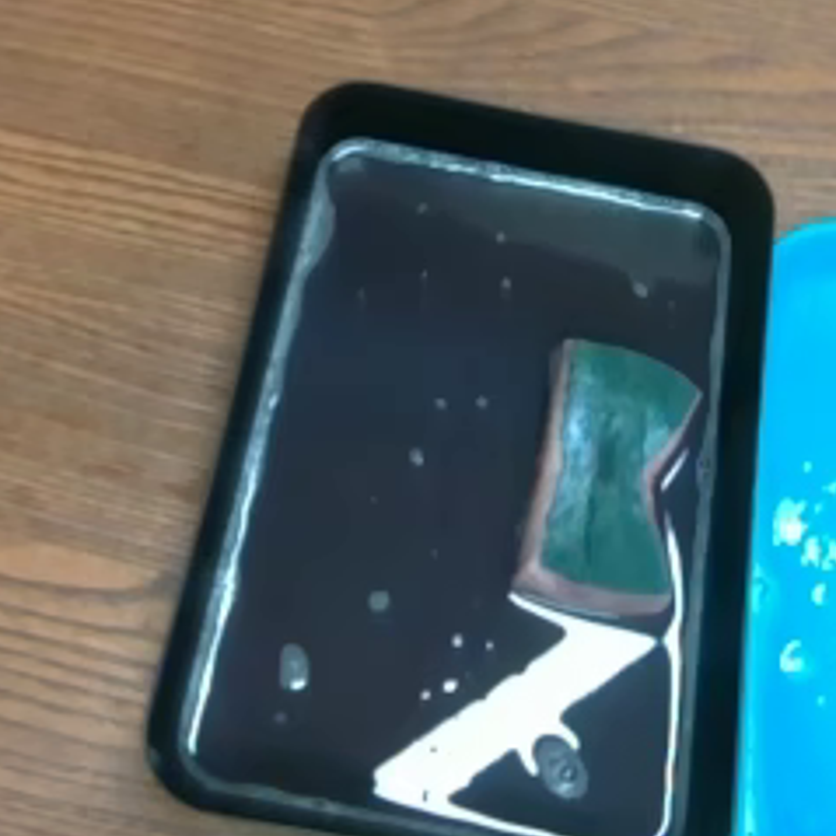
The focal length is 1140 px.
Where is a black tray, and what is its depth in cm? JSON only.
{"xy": [498, 239], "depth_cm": 45.8}
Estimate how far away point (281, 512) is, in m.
0.412
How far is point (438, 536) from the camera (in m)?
0.413
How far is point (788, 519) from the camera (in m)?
0.427
